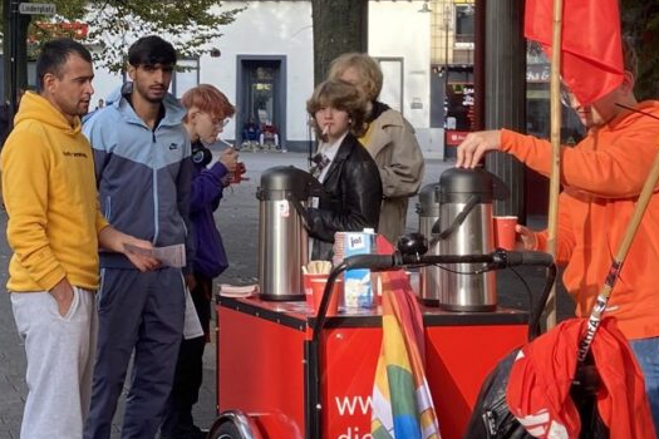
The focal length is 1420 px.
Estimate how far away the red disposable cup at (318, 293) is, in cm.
439.5
